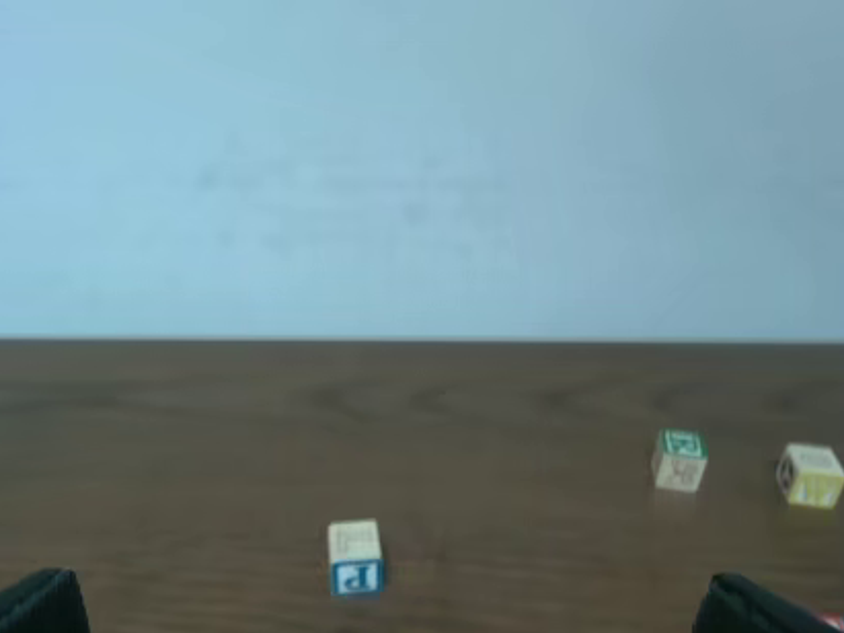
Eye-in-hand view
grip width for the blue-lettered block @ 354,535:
29 millimetres.
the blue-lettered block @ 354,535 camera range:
397 millimetres.
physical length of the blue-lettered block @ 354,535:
42 millimetres.
